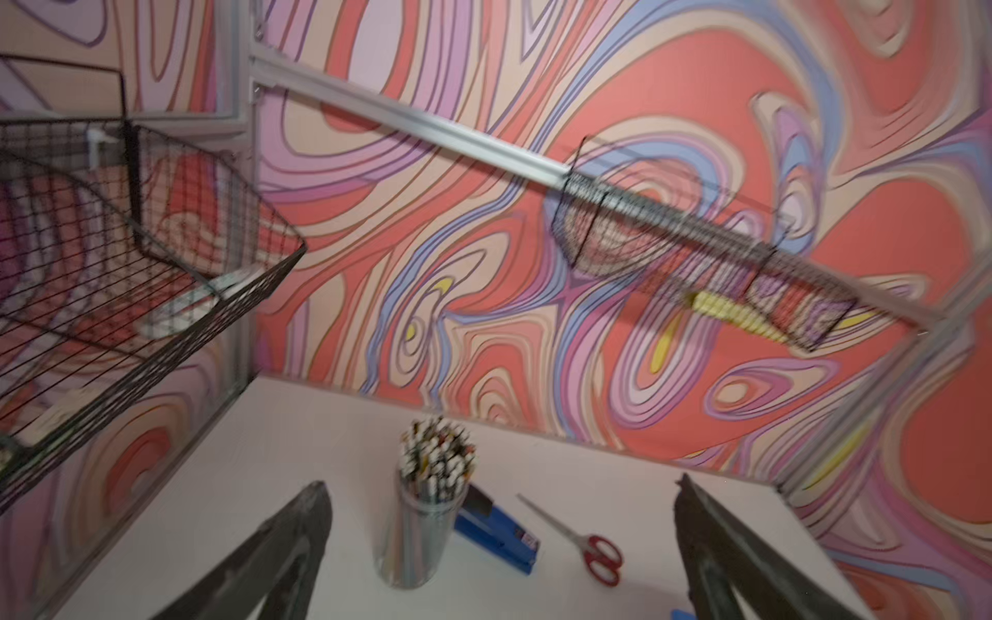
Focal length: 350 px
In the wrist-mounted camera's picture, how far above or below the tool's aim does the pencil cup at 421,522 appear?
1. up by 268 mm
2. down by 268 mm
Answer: 2.
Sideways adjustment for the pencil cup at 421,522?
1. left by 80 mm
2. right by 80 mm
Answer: 1.
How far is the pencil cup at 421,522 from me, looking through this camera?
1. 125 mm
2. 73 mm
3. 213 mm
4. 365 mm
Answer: 4.
